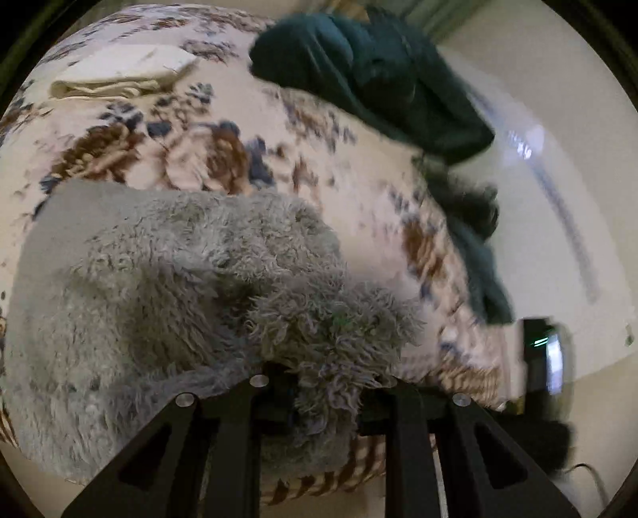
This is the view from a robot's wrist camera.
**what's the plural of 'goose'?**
the plural of 'goose' is 'geese'.

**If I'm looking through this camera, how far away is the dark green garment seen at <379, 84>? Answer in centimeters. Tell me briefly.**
Maybe 46.3 centimetres.

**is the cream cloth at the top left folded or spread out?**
it's folded into a small flat pile.

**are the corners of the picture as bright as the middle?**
no, the corners are darkened by a black curved edge.

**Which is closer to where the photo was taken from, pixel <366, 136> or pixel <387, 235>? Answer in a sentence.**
Pixel <387, 235> sits closer.

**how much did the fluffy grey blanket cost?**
can't tell from a photo

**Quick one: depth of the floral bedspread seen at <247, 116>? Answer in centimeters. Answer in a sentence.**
It's about 36.2 centimetres away.

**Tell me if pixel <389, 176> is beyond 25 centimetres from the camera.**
Yes

